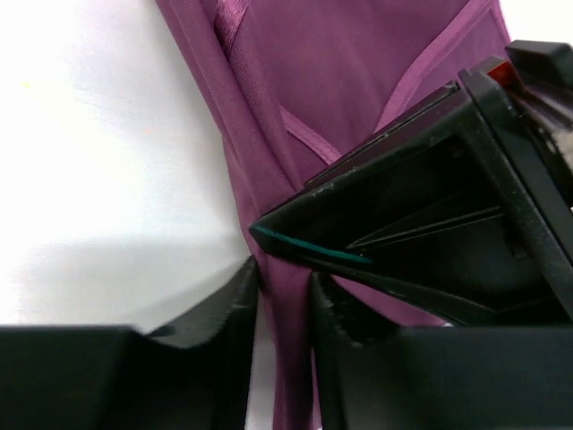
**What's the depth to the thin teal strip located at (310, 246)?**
11.8 cm

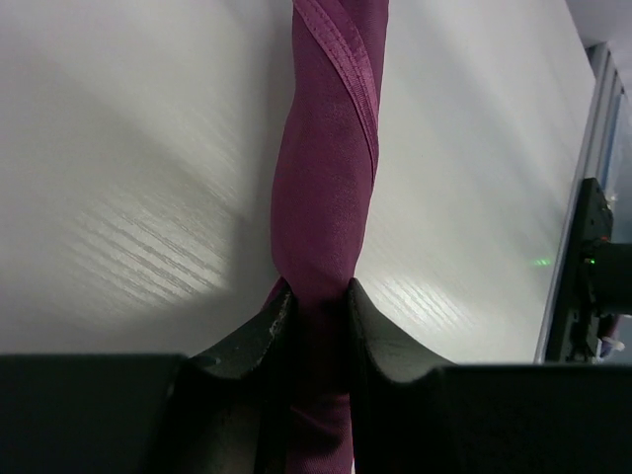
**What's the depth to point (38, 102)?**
10.7 cm

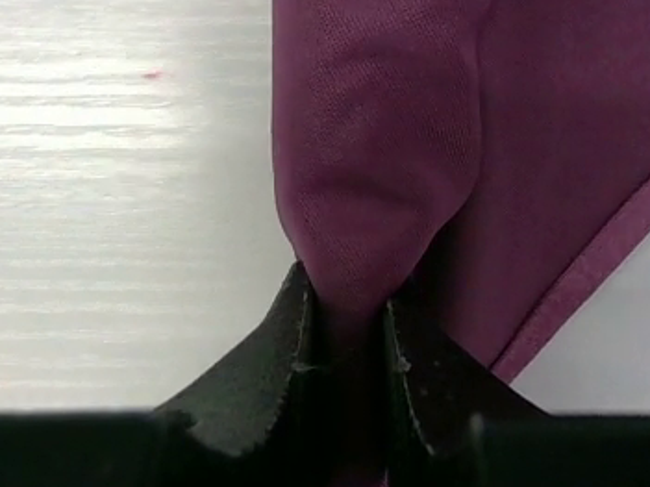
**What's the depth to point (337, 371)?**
12.1 cm

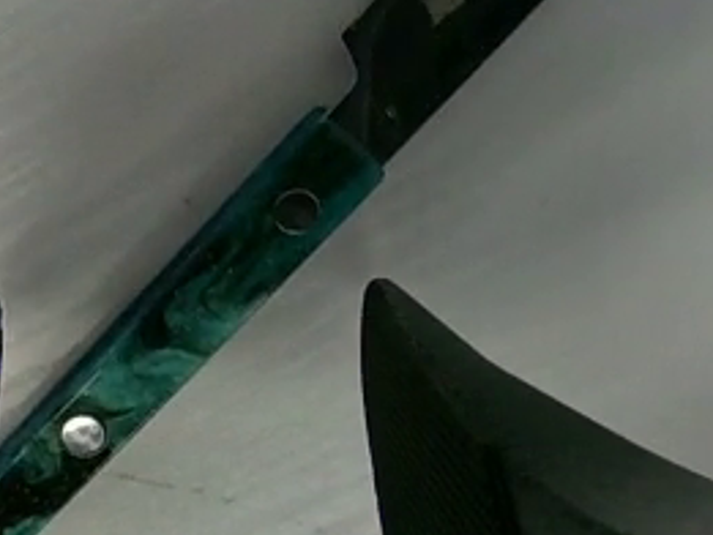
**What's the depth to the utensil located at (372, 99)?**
15.1 cm

